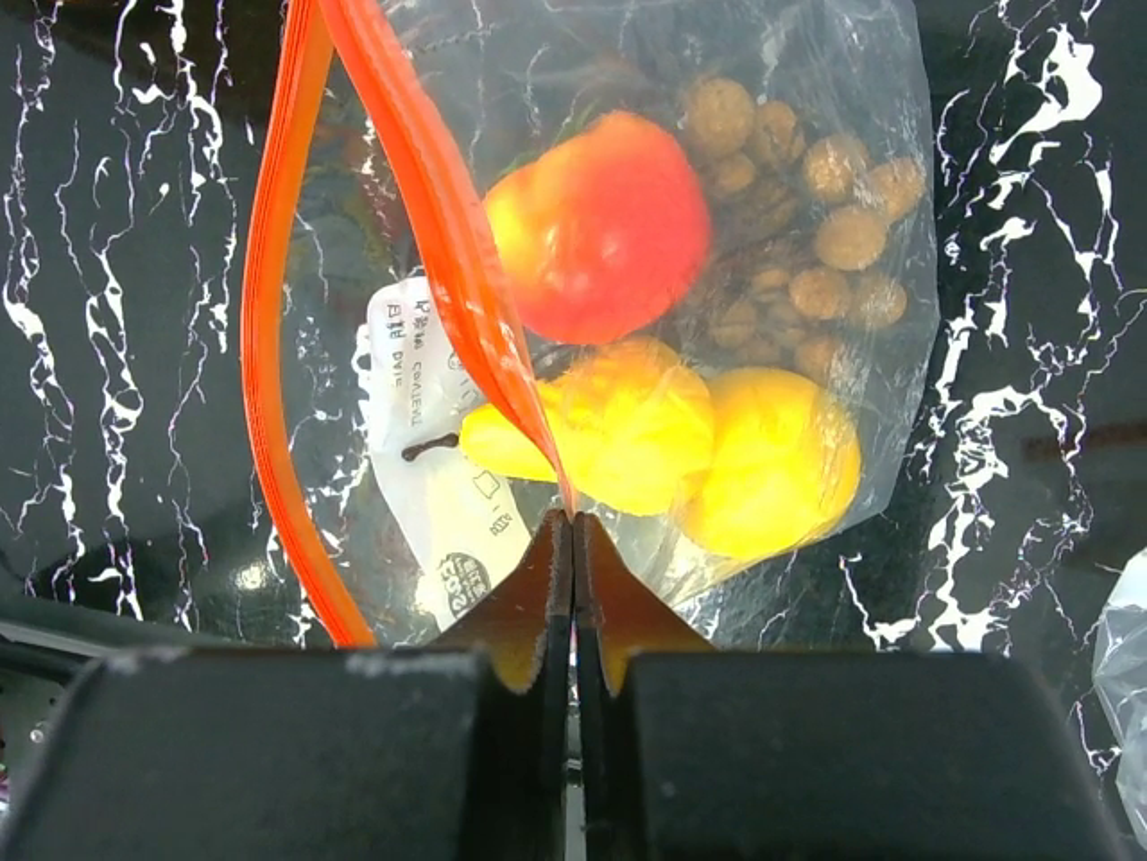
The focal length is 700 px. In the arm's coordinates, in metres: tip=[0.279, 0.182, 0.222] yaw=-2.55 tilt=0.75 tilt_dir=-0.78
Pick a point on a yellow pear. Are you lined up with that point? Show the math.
Yellow pear: at (628, 411)
Where the gripper would land, going straight down: (628, 452)
Gap right in the image: about 0.000 m
Gap up in the image: about 0.014 m
Image right, in the arm's axes = (cos(yaw), sin(yaw)) = (cos(-2.55), sin(-2.55)) = (-0.830, -0.558)
Image up, in the arm's axes = (-sin(yaw), cos(yaw)) = (0.558, -0.830)
Move = gap right * image right + gap up * image up = 0.000 * (-0.830, -0.558) + 0.014 * (0.558, -0.830) = (0.008, -0.012) m
New position = tip + move = (0.279, 0.182) + (0.008, -0.012) = (0.287, 0.170) m
Length of the move = sqrt(0.008^2 + (-0.012)^2) = 0.014 m
Lined up (within 0.02 m)? 0.014 < 0.02, so yes
